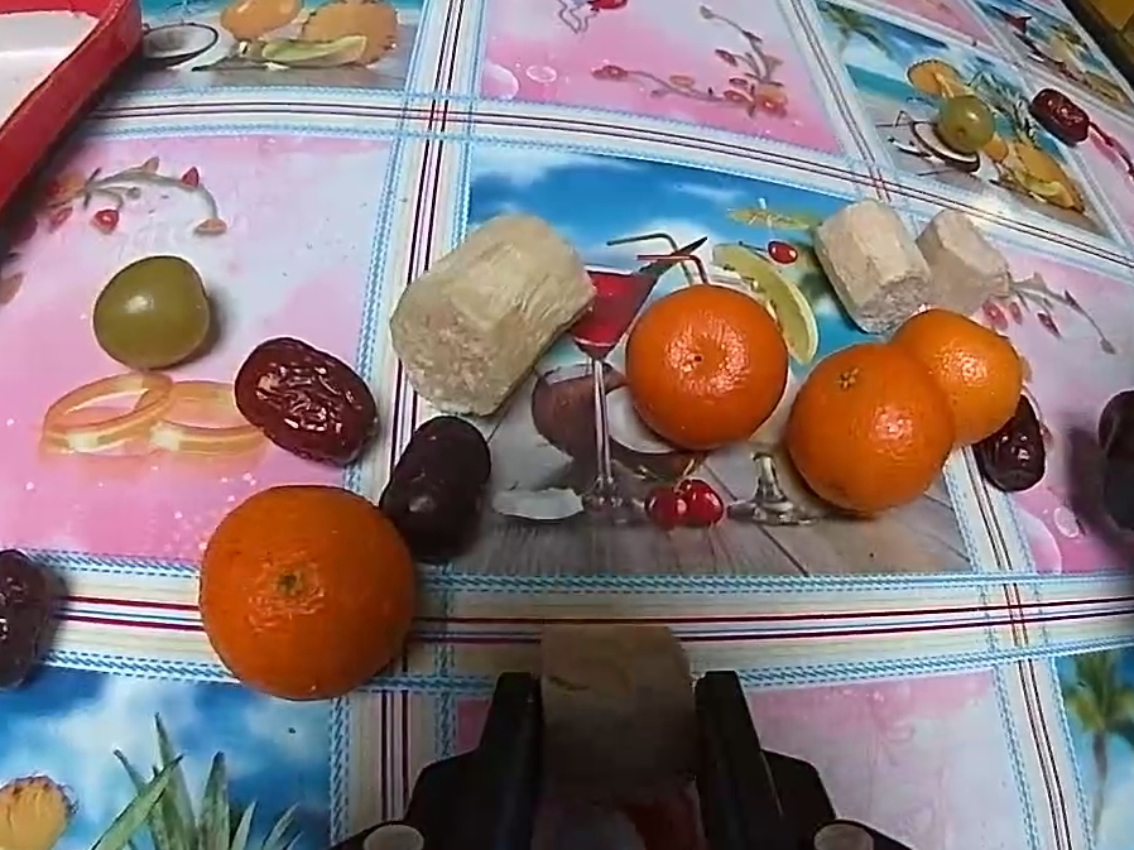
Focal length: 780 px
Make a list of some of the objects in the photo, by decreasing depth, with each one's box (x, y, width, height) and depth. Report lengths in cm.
1. dark red dried date: [1029, 88, 62, 57], 30.0 cm
2. green grape: [934, 92, 61, 62], 25.7 cm
3. dark red dried date: [971, 395, 76, 98], 18.4 cm
4. dark red dried date: [235, 337, 141, 128], 13.9 cm
5. green grape: [92, 255, 120, 115], 13.7 cm
6. dark red dried date: [379, 416, 112, 146], 13.7 cm

